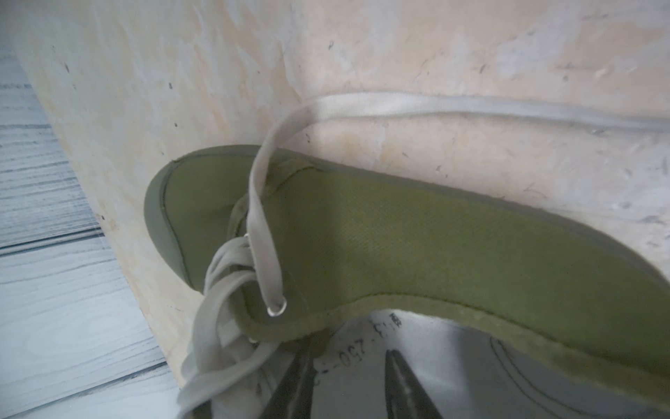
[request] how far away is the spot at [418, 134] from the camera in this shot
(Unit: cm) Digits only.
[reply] 10.3
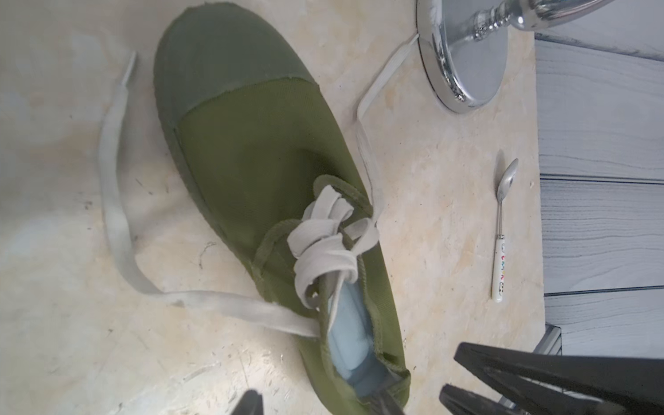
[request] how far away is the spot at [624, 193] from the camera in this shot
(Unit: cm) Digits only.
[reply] 53.2
